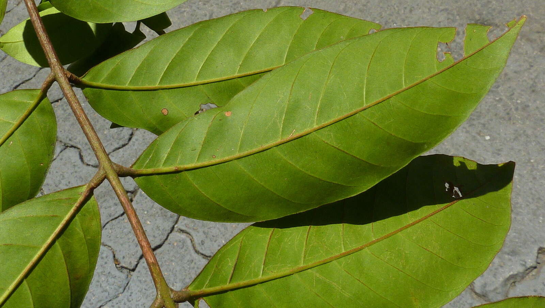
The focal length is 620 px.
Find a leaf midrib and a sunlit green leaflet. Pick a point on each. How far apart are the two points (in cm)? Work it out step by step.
Leaf midrib: pixel (307, 131), depth: about 23.5 cm
Sunlit green leaflet: pixel (321, 127), depth: about 23.3 cm
Offset in the image plane: about 0.5 cm
Depth offset = 23.5 - 23.3 = 0.2 cm
Total distance = sqrt(offset in the image plane^2 + depth offset^2) = sqrt(0.5^2 + 0.2^2) = 0.5 cm
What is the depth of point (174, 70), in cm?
27.7
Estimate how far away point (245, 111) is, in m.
0.243
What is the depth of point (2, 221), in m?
0.246
